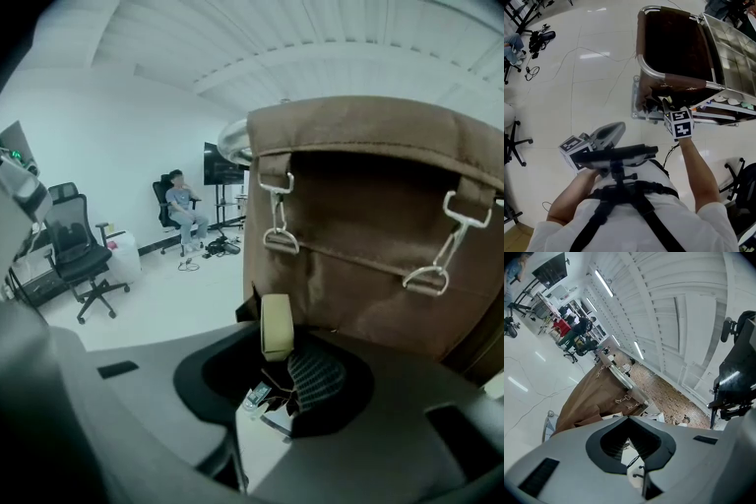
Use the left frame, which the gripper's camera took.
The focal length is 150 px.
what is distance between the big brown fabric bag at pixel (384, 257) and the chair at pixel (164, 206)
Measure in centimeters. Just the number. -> 272.1
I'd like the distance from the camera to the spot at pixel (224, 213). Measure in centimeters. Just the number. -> 347.1
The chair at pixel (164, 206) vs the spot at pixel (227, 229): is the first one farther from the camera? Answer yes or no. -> no
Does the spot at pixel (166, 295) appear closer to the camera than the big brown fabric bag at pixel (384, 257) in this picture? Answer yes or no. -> no
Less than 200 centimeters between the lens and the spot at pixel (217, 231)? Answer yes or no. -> no
